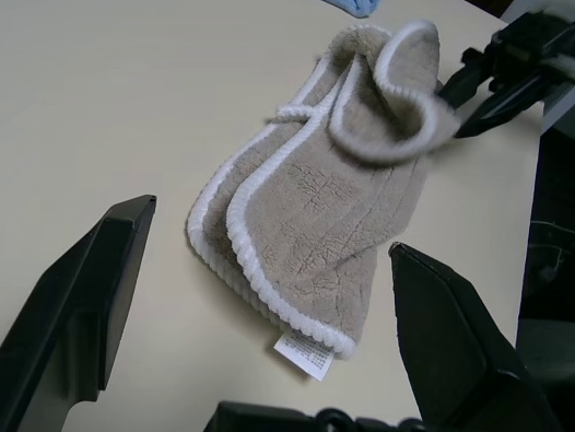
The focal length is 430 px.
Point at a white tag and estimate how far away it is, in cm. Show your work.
Location: (309, 354)
Opposite edges: (282, 336), (328, 367)
Span in the image = √((328 − 282)² + (367 − 336)²) = 55 px
Real span ≈ 2.8 cm
Distance from the camera = focal length × real span / span in the image = 430 × 2.8 / 55 = 21.9 cm
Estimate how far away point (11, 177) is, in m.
0.254
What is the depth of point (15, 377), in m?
0.063
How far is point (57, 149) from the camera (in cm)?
27.5
